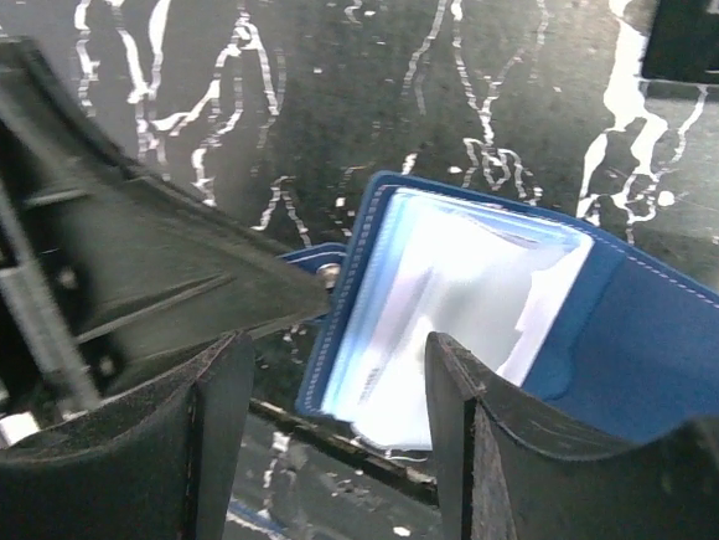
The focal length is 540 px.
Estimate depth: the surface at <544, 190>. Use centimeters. Somewhere near 19.2 cm.
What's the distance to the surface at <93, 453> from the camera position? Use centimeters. Depth: 6.5 cm.
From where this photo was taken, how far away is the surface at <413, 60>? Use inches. 7.8 in or so.
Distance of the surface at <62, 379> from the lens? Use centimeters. Depth: 14.7 cm.
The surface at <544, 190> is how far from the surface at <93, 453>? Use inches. 6.6 in or so.
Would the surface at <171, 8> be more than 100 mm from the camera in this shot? Yep
